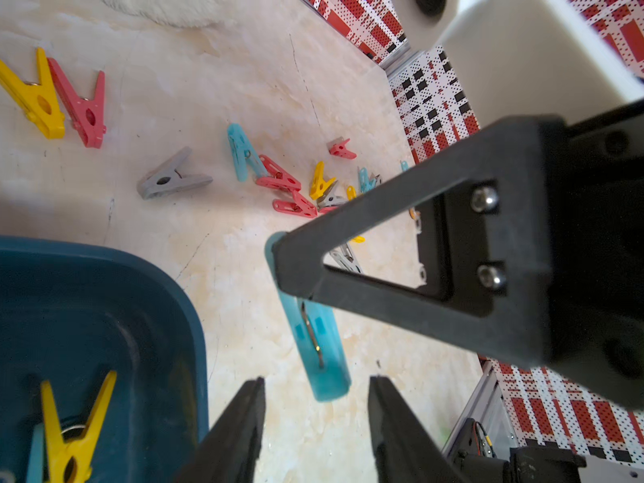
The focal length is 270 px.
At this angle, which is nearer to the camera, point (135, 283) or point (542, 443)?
point (135, 283)

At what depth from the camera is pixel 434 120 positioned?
2.253 feet

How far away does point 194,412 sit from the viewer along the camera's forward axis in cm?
12.7

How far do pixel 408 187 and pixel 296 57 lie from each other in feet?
1.36

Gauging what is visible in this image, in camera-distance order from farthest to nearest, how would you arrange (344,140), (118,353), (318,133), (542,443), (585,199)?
(542,443) → (344,140) → (318,133) → (118,353) → (585,199)

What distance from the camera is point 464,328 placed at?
0.254 ft

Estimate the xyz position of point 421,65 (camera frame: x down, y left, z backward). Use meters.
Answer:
(-0.425, -0.255, -0.699)

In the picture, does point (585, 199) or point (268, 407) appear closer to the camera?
point (585, 199)

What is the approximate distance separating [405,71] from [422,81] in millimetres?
59

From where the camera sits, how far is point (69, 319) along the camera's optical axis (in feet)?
0.47

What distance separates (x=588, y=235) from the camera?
0.07 meters

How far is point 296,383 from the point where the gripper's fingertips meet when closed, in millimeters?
165

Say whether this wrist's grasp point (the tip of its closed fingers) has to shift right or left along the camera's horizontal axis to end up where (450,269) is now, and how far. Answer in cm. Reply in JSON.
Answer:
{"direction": "right", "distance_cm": 4.7}

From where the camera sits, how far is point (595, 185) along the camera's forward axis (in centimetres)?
6.8

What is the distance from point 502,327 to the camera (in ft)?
0.25

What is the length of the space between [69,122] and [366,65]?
0.60 metres

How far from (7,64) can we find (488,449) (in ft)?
2.25

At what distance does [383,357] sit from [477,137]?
321 mm

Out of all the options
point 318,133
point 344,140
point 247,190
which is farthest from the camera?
point 344,140

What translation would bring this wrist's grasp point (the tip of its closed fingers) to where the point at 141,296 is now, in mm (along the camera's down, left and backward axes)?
(-23, 91, -42)

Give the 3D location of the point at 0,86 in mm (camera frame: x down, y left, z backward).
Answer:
(-85, 189, -153)

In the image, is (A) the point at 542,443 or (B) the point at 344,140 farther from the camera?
(A) the point at 542,443

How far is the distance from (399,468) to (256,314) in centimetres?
18.5

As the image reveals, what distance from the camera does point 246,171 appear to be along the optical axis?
265mm

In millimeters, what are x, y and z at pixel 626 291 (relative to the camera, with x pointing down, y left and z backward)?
(11, -69, -63)

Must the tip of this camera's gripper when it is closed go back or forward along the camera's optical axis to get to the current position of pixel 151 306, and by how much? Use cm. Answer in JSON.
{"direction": "forward", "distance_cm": 4.7}

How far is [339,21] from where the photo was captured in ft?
1.93
